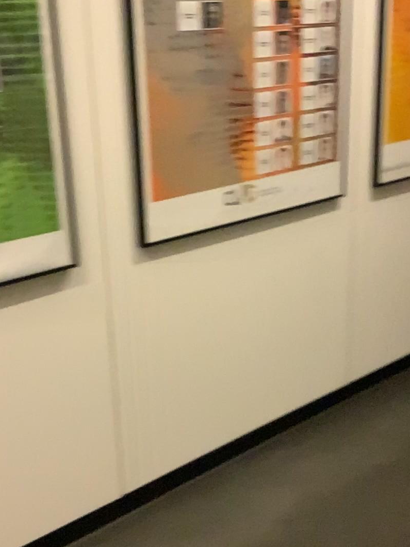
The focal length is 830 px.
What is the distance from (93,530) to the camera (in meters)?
2.44

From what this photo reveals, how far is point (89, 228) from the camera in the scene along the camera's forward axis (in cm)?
225

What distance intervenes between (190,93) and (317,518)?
52.1 inches

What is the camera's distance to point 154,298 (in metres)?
2.47

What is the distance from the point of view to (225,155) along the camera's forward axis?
8.26 ft

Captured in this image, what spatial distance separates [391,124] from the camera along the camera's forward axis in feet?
10.1

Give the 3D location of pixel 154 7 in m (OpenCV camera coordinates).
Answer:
(-0.13, -0.71, 2.23)

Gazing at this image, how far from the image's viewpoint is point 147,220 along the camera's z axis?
7.80 ft

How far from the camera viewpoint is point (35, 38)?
200 centimetres

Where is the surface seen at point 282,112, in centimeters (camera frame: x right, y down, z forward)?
(25, -52, 266)

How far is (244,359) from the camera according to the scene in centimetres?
281

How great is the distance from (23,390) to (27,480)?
0.88 feet

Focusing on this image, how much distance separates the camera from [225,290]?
8.77 feet

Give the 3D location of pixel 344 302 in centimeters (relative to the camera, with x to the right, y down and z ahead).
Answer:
(53, 11, 315)

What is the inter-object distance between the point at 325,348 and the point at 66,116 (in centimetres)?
146
